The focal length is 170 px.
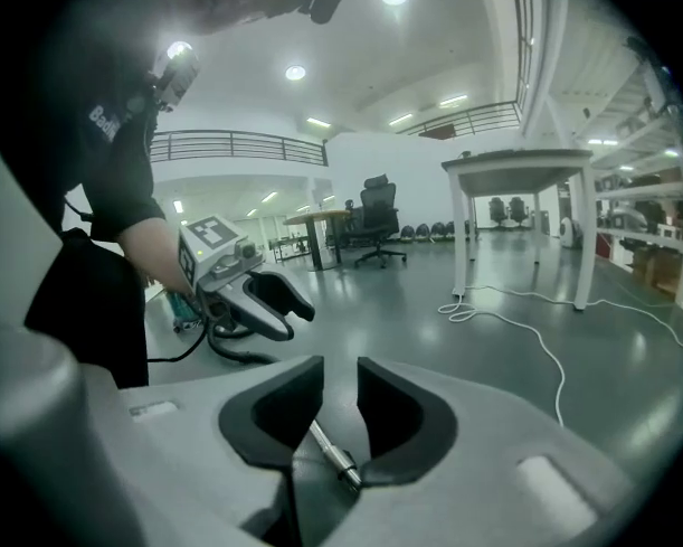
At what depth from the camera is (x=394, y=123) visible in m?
4.20

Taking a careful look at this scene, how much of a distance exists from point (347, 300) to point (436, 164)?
3703 millimetres

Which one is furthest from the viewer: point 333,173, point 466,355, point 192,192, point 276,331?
point 333,173

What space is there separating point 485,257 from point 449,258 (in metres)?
0.42

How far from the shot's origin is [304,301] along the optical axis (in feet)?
0.68

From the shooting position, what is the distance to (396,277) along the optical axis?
4.798ft

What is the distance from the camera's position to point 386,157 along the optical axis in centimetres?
349.7

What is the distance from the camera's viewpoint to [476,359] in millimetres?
455

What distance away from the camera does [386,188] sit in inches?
77.29

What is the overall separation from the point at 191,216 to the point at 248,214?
1.66 m

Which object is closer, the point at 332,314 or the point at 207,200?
the point at 332,314

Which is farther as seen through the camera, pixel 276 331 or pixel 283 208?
pixel 283 208

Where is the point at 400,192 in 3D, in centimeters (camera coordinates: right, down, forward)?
(136.7, -185.0, 354.1)

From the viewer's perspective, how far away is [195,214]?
365.1 centimetres

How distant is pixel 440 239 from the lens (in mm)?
3237

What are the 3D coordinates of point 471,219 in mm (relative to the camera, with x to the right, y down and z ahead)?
(1339, -549, 1446)

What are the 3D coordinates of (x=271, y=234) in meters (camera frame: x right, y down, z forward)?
(-2.189, -1.214, 4.937)

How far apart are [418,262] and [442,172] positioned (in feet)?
8.48

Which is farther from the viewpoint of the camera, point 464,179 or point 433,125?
point 433,125

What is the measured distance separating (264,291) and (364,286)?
1192 millimetres

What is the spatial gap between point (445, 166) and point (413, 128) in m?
5.26

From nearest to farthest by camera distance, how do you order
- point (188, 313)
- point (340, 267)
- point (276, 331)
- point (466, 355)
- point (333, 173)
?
point (276, 331), point (466, 355), point (188, 313), point (340, 267), point (333, 173)

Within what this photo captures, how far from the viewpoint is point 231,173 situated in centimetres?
300.2
